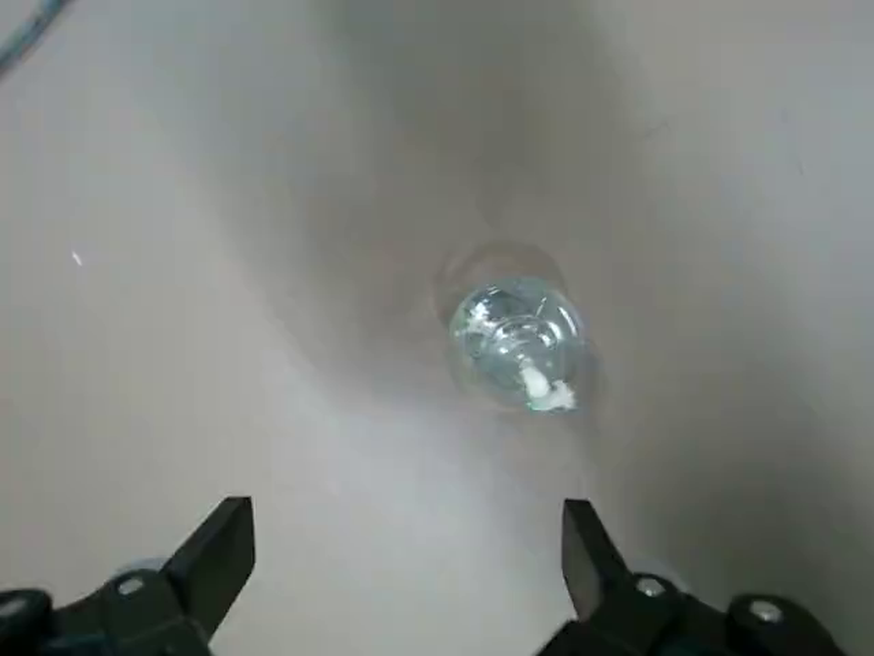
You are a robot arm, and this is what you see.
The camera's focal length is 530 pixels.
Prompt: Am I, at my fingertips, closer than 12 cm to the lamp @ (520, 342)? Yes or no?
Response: no

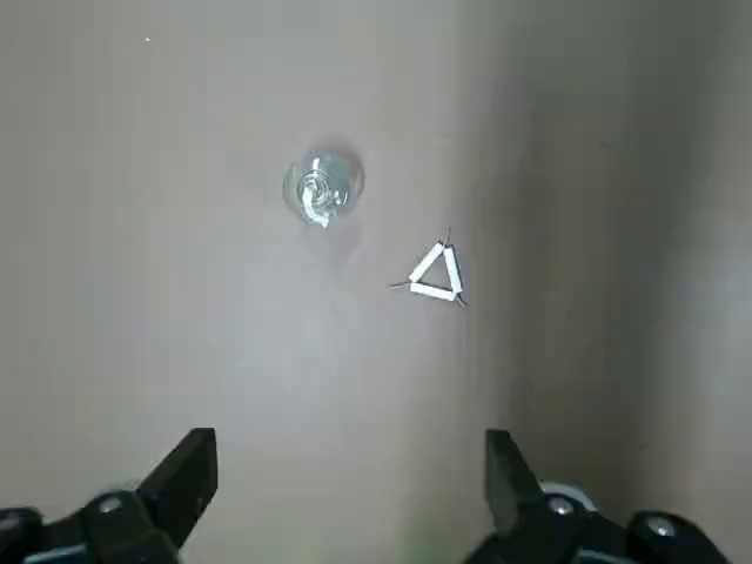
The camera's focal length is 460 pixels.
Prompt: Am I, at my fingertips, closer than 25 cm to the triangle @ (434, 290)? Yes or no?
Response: no

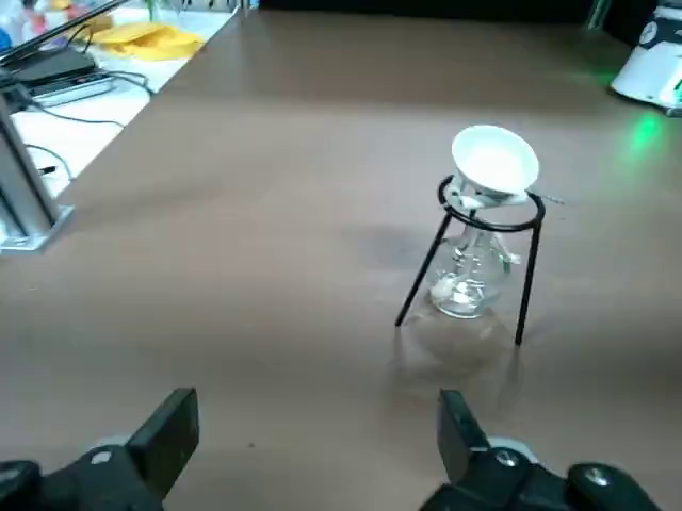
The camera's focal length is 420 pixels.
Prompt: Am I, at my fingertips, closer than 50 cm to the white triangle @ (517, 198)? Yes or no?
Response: yes

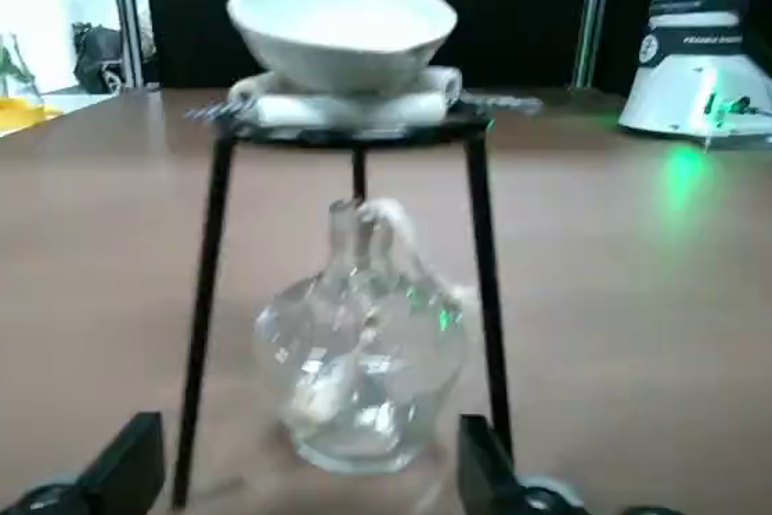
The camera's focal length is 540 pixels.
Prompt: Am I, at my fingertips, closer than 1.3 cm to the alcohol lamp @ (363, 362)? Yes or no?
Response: no

